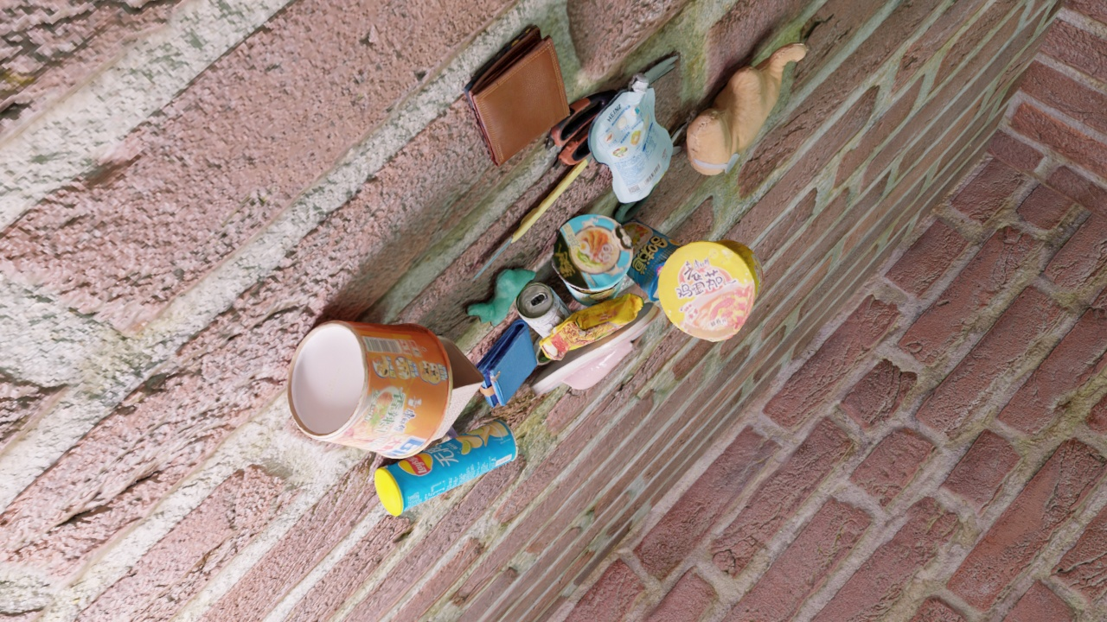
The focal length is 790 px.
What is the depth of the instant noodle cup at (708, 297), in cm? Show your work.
Edge pixels: (656, 290), (758, 290)
Physical size across the view ≈ 14.6 cm
Size in the image = 758 - 656 = 102 px
Depth = focal length · physical size / size in the image = 790 · 14.6 / 102 = 113.1 cm
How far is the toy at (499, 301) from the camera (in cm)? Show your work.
Edge pixels: (530, 269), (482, 322)
Physical size across the view ≈ 9.3 cm
Size in the image = √((530 - 482)² + (322 - 269)²) = 72 px
Depth = focal length · physical size / size in the image = 790 · 9.3 / 72 = 102.0 cm
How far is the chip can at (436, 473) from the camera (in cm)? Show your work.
Edge pixels: (378, 497), (512, 432)
Physical size across the view ≈ 22.0 cm
Size in the image = √((512 - 378)² + (497 - 432)²) = 149 px
Depth = focal length · physical size / size in the image = 790 · 22.0 / 149 = 116.6 cm
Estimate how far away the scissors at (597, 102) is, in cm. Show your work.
Edge pixels: (676, 52), (563, 164)
Physical size across the view ≈ 19.3 cm
Size in the image = √((676 - 563)² + (164 - 52)²) = 159 px
Depth = focal length · physical size / size in the image = 790 · 19.3 / 159 = 95.9 cm
